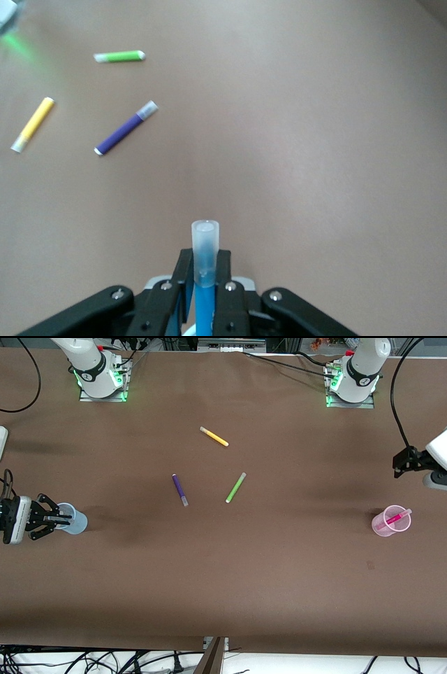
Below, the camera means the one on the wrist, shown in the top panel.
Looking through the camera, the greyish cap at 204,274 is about 152mm away.
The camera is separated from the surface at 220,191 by 363mm.
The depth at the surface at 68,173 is 477mm.
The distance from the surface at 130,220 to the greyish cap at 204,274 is 272mm.
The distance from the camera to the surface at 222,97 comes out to 435mm.
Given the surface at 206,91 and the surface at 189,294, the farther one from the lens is the surface at 206,91.
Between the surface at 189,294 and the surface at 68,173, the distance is 431mm.
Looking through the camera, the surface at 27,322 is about 375mm away.
